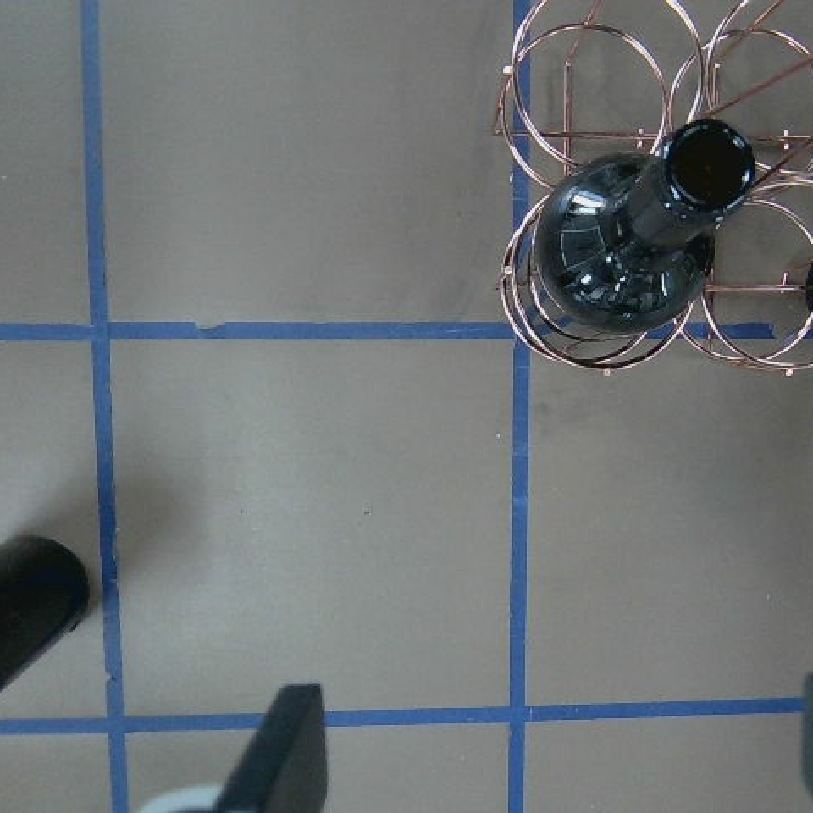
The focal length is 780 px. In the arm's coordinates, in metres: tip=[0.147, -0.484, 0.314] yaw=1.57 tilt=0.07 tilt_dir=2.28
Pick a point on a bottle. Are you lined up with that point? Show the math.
Bottle: at (625, 227)
Spot straight below the gripper: (493, 479)
Gap right in the picture ≈ 0.038 m
Gap up in the picture ≈ 0.114 m
Picture right, in the arm's axes = (cos(yaw), sin(yaw)) = (cos(1.57), sin(1.57)) = (0.001, 1.000)
Picture up, in the arm's axes = (-sin(yaw), cos(yaw)) = (-1.000, 0.001)
Move = gap right · picture right + gap up · picture up = 0.038 · (0.001, 1.000) + 0.114 · (-1.000, 0.001) = (-0.114, 0.038) m
Target = tip + move = (0.147, -0.484) + (-0.114, 0.038) = (0.033, -0.446) m
Length of the move = √((-0.114)² + 0.038²) = 0.120 m
Lined up (within 0.02 m)? 0.120 ≥ 0.02, so no
